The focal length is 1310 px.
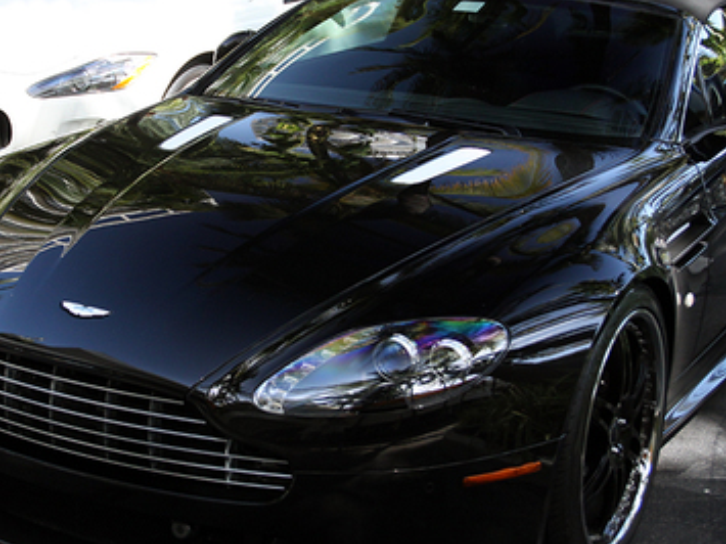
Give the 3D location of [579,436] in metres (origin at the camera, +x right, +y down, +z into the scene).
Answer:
(0.49, 0.37, 3.02)

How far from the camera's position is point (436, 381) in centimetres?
278

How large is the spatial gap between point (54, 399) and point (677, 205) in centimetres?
182

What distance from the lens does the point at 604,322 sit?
122 inches

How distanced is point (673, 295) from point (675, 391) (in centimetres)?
37

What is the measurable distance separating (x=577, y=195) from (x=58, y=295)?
1383 millimetres

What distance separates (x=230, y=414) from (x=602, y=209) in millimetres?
1230

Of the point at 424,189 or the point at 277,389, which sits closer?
the point at 277,389

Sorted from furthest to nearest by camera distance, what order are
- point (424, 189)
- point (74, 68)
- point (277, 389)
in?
point (74, 68) > point (424, 189) > point (277, 389)

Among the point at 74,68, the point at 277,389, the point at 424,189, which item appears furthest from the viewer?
the point at 74,68

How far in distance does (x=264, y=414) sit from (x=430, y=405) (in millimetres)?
346

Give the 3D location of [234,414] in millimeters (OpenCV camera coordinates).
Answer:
(-268, 295, 2716)

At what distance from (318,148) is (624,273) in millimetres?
994

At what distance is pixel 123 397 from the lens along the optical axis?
2.80 metres

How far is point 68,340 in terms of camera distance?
287 cm

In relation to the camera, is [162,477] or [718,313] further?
[718,313]

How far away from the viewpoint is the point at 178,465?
9.04 feet

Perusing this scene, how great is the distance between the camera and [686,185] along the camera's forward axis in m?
3.78

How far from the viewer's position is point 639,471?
3.53 meters

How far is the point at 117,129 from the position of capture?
407 cm

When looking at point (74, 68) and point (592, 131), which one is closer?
point (592, 131)

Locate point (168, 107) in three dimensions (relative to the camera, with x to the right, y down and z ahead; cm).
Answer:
(-64, -54, 428)

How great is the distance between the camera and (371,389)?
2.75m
